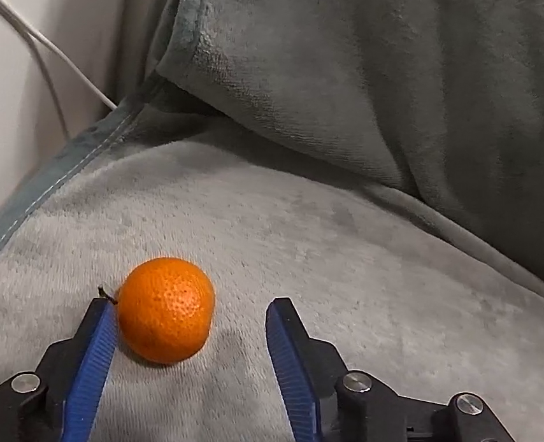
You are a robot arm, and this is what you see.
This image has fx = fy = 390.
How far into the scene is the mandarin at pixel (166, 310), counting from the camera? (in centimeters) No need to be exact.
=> 12 cm from the camera.
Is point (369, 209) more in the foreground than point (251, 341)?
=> No.
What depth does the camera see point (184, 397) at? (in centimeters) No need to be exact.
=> Close to 13 cm.
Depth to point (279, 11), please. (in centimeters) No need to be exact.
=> I'd say 16 cm.
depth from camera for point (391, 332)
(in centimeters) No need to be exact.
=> 18 cm or so.
